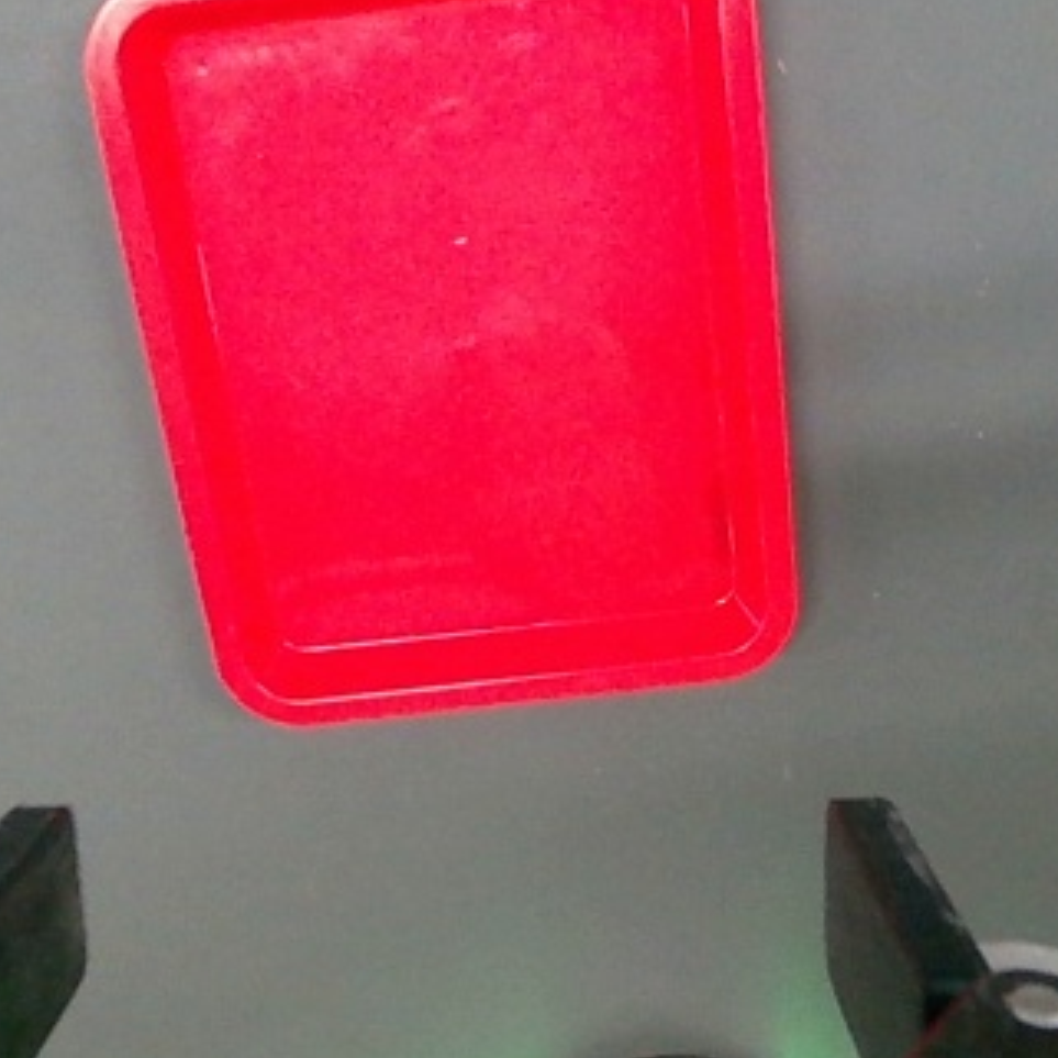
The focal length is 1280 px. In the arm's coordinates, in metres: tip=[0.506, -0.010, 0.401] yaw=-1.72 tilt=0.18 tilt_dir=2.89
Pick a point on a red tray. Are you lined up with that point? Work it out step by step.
Red tray: pixel (443, 182)
Where the gripper would land: (529, 301)
Gap right in the image ≈ -0.035 m
Gap up in the image ≈ 0.052 m
Image right, in the arm's axes = (cos(yaw), sin(yaw)) = (cos(-1.72), sin(-1.72)) = (-0.149, -0.989)
Image up, in the arm's axes = (-sin(yaw), cos(yaw)) = (0.989, -0.149)
Move = gap right · image right + gap up · image up = -0.035 · (-0.149, -0.989) + 0.052 · (0.989, -0.149) = (0.057, 0.027) m
Target = tip + move = (0.506, -0.010) + (0.057, 0.027) = (0.563, 0.017) m
Distance to move = √(0.057² + 0.027²) = 0.063 m
Lined up (within 0.02 m)? 0.063 ≥ 0.02, so no
